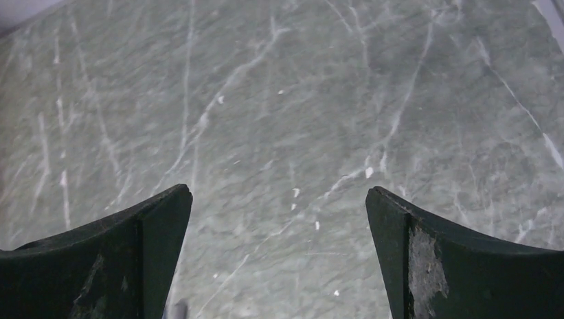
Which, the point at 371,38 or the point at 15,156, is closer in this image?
the point at 371,38

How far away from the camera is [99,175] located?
407mm

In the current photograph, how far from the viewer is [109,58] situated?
1.427 ft

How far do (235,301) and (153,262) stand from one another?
0.784 ft

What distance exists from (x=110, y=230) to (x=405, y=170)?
0.861 feet

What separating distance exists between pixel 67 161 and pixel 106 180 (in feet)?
0.261

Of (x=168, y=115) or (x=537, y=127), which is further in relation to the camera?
(x=168, y=115)

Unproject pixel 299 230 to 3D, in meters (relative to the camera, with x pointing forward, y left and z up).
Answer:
(0.312, -0.018, -0.074)

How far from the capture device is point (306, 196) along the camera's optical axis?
1.032ft

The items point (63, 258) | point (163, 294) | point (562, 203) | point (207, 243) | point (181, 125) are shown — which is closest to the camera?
point (63, 258)

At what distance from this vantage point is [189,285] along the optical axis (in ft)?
1.117

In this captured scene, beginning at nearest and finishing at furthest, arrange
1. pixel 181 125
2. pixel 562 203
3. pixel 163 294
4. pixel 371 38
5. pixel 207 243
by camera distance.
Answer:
1. pixel 163 294
2. pixel 562 203
3. pixel 371 38
4. pixel 207 243
5. pixel 181 125

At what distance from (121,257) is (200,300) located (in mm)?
278

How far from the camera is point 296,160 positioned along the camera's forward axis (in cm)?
32.4

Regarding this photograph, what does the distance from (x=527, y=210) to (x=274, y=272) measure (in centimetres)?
24.2

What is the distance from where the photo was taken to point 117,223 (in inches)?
3.82

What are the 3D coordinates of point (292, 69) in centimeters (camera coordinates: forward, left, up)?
(34.2, -1.3, 10.4)

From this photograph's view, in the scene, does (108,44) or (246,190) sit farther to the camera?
(108,44)

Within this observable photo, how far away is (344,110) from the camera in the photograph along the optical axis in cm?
31.6

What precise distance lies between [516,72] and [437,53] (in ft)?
0.238

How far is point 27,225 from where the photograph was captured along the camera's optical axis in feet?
1.425

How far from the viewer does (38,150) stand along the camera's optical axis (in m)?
0.451

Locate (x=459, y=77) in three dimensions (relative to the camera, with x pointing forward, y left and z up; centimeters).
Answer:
(28.5, -17.4, 8.1)
